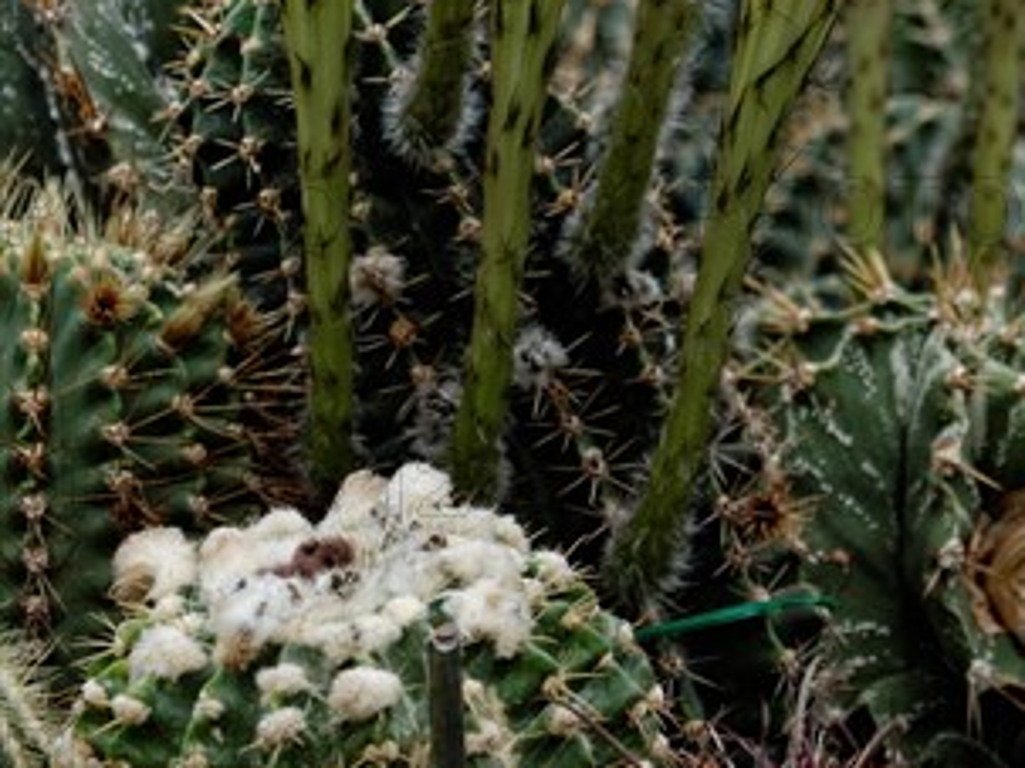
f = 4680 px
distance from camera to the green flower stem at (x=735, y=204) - 36.9 inches
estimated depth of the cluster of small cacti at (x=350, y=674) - 34.0 inches
